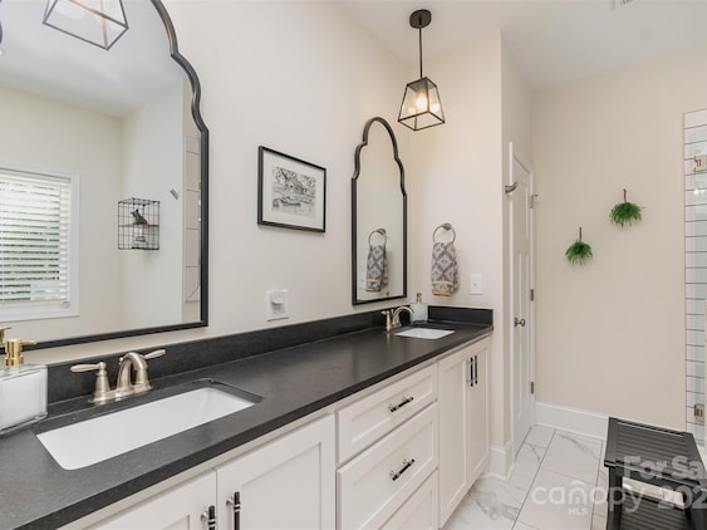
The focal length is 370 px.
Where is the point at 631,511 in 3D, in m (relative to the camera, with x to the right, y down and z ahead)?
(1.28, 1.14, 1.70)

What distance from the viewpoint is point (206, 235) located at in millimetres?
1330

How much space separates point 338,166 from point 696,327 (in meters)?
2.57

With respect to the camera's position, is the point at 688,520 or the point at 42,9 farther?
the point at 688,520

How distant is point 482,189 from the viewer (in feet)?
7.49

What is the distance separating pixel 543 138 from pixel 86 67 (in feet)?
9.99

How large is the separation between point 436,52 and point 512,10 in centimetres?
52

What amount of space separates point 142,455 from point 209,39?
54.7 inches

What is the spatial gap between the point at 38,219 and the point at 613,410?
136 inches

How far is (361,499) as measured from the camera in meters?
1.14

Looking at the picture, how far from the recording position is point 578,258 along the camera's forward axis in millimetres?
2822

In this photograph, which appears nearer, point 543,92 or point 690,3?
point 690,3

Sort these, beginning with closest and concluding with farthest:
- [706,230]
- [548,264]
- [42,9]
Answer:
[42,9] < [706,230] < [548,264]

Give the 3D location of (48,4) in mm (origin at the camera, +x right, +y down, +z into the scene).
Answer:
(-829, -708, 991)

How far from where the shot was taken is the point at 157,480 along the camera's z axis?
650 mm

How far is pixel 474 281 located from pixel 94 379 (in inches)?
78.0

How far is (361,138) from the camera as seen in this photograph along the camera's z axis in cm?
215

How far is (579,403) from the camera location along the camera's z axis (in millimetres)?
2822

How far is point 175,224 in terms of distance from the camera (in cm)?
125

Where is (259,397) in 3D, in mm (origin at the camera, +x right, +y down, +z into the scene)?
(-262, 368, 1017)

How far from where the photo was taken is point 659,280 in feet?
8.40

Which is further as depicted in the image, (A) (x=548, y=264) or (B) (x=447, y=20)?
(A) (x=548, y=264)

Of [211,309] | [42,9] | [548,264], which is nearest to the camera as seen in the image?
[42,9]
